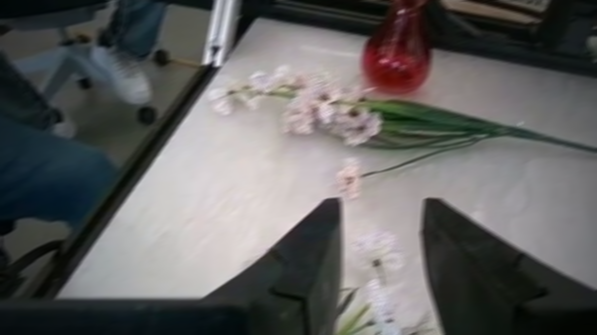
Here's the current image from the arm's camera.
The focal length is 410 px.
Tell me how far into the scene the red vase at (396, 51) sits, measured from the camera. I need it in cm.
The red vase at (396, 51) is at a depth of 36.3 cm.
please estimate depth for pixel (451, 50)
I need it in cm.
Measured from the camera, pixel (451, 50) is 45.1 cm away.
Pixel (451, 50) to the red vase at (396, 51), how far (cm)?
As the crow flies, pixel (451, 50) to the red vase at (396, 51) is 12.7 cm.
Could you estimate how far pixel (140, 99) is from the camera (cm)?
Along the camera's viewing axis, pixel (140, 99) is 152.8 cm out.
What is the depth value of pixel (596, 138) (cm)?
The distance from the camera to pixel (596, 138) comes out to 35.5 cm.
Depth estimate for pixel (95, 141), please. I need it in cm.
Pixel (95, 141) is at a depth of 153.7 cm.
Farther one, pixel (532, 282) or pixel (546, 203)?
Of pixel (532, 282) and pixel (546, 203), the one sitting further away is pixel (546, 203).
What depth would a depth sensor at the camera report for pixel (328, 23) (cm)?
In this image, the depth of pixel (328, 23) is roughly 47.1 cm.
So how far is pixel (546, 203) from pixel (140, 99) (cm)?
The estimated distance from pixel (140, 99) to pixel (546, 203) is 146.4 cm.
